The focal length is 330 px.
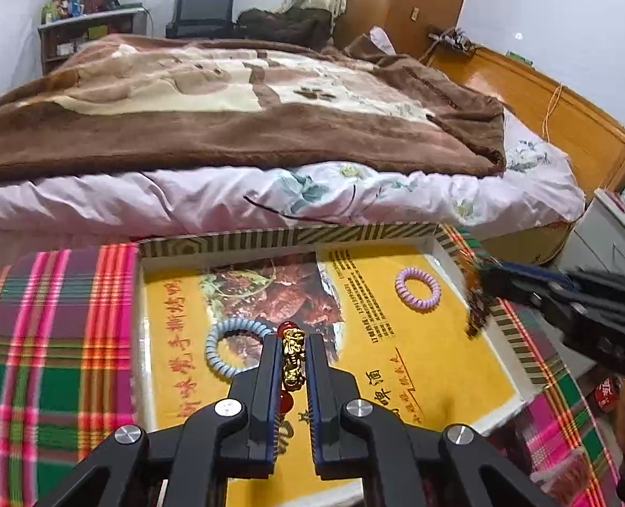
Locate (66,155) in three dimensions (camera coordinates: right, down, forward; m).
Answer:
(-0.411, -0.170, 0.420)

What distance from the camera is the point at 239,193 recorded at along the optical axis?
0.486 metres

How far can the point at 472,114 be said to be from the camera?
3.439ft

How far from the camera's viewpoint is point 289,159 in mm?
576

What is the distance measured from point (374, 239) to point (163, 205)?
0.313 m

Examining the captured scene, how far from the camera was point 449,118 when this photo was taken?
3.510 feet

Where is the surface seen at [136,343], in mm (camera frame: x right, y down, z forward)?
(-121, 63, 198)

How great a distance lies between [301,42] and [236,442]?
237.7cm

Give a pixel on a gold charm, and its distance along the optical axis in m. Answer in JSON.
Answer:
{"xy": [293, 357], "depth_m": 0.126}

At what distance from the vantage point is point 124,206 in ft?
1.396

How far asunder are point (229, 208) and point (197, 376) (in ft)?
1.018

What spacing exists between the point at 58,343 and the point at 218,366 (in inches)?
5.47

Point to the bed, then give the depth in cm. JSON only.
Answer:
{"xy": [214, 110], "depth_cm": 68.7}

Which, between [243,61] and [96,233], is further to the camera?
[243,61]

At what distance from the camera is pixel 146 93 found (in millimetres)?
655

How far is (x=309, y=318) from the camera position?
27.4 centimetres

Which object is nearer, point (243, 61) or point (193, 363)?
point (193, 363)

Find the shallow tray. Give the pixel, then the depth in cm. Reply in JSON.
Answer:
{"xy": [289, 235], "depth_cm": 31.0}

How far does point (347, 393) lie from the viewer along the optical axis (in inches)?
3.59

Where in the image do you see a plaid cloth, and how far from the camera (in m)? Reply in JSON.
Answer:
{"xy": [55, 344], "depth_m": 0.198}

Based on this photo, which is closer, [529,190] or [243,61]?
[529,190]
